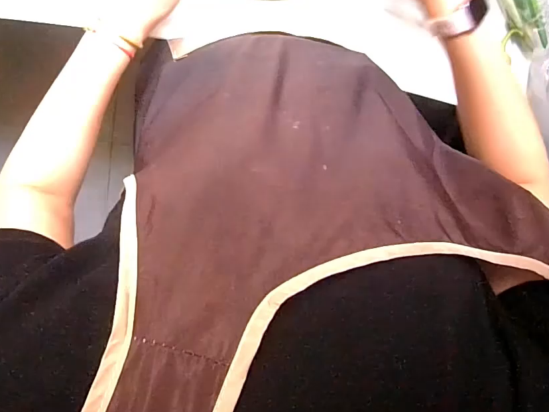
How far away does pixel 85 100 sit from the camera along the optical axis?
0.325m

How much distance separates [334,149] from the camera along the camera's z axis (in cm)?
27.0

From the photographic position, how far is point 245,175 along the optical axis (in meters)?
0.237

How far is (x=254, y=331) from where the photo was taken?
7.27 inches

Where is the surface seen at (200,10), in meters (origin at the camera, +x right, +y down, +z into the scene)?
(-0.085, -0.237, 0.450)

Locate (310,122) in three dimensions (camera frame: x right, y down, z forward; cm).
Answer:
(2.6, -5.8, 28.5)

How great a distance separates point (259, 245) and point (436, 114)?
1.411ft

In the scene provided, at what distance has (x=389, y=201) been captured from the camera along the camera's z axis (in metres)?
0.244

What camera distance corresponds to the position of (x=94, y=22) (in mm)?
320

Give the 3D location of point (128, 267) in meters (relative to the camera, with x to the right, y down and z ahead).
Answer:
(-0.071, 0.032, 0.194)

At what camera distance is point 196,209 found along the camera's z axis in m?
0.219

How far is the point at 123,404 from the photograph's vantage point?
5.97 inches

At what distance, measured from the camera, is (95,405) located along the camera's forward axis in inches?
5.79
